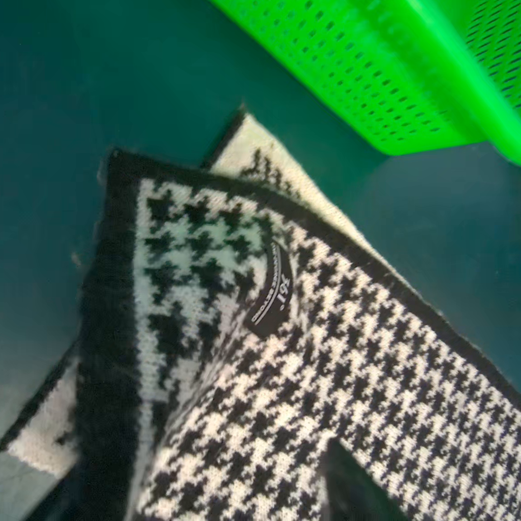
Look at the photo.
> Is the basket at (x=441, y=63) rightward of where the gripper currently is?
yes
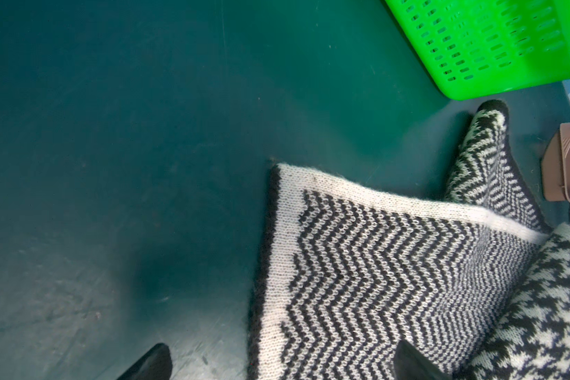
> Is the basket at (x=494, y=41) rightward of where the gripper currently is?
yes
